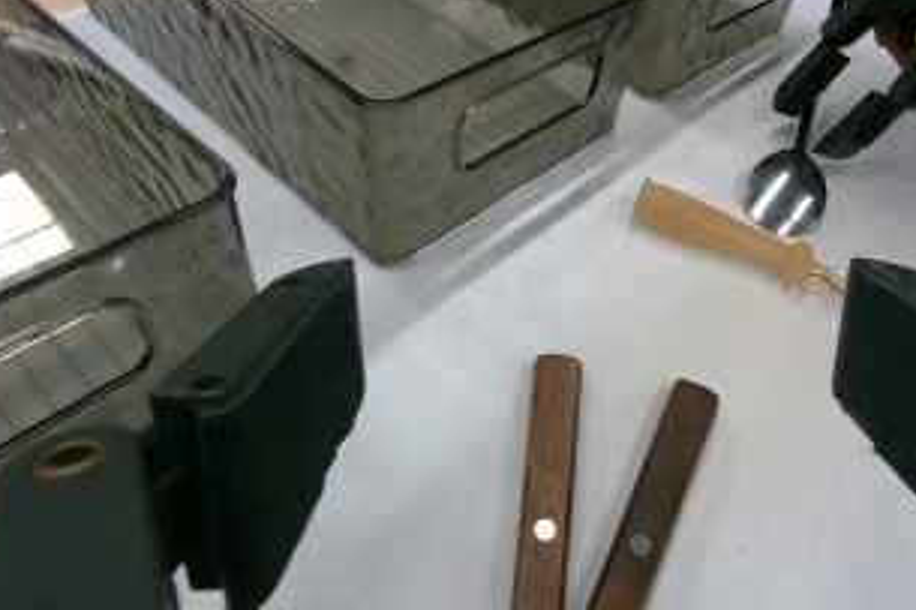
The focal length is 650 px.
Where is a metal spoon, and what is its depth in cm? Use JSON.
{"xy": [785, 196], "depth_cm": 30.8}
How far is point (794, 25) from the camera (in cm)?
44.7
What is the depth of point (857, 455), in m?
0.224
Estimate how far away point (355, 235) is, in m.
0.252
